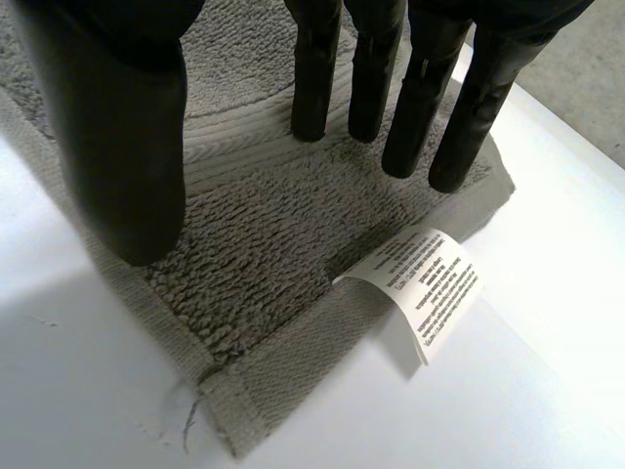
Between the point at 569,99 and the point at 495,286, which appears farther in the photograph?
the point at 569,99

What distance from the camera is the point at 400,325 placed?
13.0 cm

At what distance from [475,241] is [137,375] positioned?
16.8 cm

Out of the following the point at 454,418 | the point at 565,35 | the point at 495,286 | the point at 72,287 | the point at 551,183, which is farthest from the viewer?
the point at 565,35

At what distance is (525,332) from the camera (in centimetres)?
16.9

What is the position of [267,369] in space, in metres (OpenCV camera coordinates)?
(-0.011, 0.038, 0.104)

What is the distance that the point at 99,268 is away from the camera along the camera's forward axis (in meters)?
0.100

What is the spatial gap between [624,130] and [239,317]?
65.4cm

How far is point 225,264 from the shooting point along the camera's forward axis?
0.118m

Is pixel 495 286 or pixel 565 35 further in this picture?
pixel 565 35

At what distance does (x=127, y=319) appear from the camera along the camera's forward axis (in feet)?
0.318

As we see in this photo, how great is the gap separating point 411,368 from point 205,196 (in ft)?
0.290

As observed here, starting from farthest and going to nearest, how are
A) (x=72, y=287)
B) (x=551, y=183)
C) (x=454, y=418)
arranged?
(x=551, y=183) → (x=454, y=418) → (x=72, y=287)

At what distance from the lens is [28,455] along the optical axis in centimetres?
7.6

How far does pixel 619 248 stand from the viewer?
0.956 feet

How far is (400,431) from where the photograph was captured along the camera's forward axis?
11.1 centimetres

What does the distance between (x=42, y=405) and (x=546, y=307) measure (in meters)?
0.206

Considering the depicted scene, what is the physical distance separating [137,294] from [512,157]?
0.314 metres

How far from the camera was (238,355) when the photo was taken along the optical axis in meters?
0.104

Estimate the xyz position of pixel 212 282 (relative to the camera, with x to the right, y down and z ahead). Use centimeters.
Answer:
(-2.8, 1.5, 11.3)

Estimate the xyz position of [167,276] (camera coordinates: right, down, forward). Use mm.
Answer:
(-40, 13, 109)

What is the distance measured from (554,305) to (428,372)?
109mm

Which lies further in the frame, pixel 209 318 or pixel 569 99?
pixel 569 99
